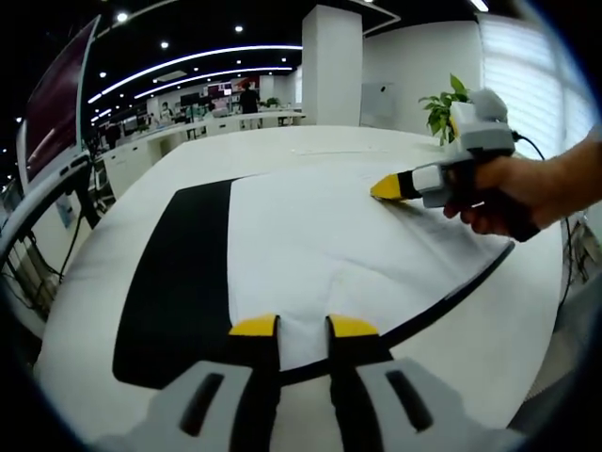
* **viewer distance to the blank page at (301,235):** 7.5 inches.
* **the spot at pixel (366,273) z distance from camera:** 5.8 inches.
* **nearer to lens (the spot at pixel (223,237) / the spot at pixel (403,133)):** The spot at pixel (223,237).
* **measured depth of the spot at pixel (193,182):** 13.1 inches.
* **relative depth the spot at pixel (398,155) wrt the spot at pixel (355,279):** 13.9 inches.
